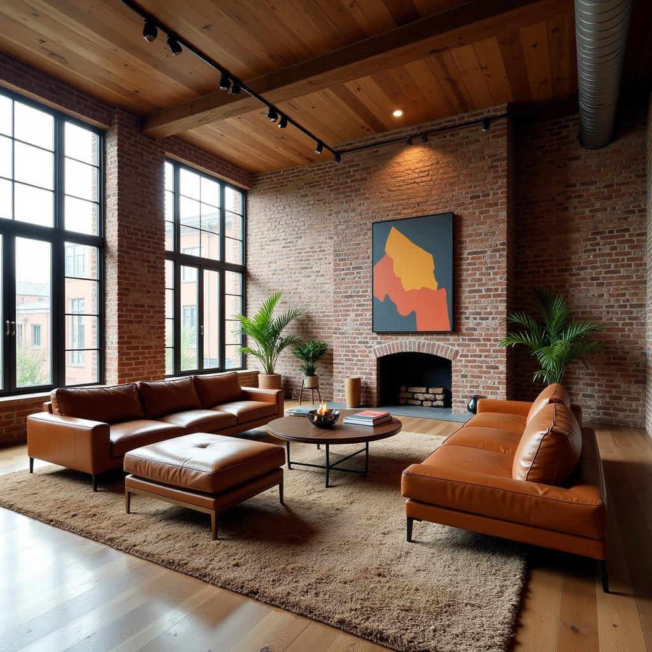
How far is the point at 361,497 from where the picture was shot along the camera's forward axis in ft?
10.5

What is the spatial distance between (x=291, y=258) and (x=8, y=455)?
4.92 meters

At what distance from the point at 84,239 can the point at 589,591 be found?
5.85 meters

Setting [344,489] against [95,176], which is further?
[95,176]

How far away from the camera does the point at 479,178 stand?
583 centimetres

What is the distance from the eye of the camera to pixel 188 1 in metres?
3.74

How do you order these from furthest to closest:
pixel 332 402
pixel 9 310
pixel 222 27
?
pixel 332 402 → pixel 9 310 → pixel 222 27

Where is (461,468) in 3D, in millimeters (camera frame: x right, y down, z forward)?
(745, 780, 2537)

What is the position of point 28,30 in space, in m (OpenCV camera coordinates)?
(-2.70, -2.68, 4.20)

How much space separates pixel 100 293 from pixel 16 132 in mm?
1921

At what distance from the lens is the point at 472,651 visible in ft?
5.48

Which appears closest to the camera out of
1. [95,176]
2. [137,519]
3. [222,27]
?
[137,519]

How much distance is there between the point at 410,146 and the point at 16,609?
6.15 m

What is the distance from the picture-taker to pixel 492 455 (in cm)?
286

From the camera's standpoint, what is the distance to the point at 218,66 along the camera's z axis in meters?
4.36

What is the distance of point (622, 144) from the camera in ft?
18.0

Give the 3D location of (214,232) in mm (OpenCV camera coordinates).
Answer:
(-1862, -1565, 7711)

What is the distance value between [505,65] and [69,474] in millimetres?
5586

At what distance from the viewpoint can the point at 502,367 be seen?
5699 millimetres

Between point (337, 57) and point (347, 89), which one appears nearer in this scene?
point (337, 57)

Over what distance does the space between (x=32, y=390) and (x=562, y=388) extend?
5260 mm

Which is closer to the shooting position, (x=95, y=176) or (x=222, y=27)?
(x=222, y=27)

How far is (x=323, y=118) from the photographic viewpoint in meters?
6.05
